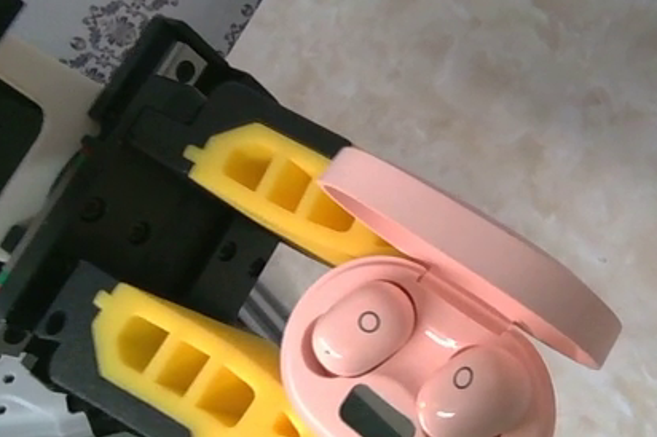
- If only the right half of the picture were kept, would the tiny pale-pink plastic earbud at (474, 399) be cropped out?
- No
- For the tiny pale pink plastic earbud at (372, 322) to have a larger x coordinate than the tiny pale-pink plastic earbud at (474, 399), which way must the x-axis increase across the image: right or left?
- Left
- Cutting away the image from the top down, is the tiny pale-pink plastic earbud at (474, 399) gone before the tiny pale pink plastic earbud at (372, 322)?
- No
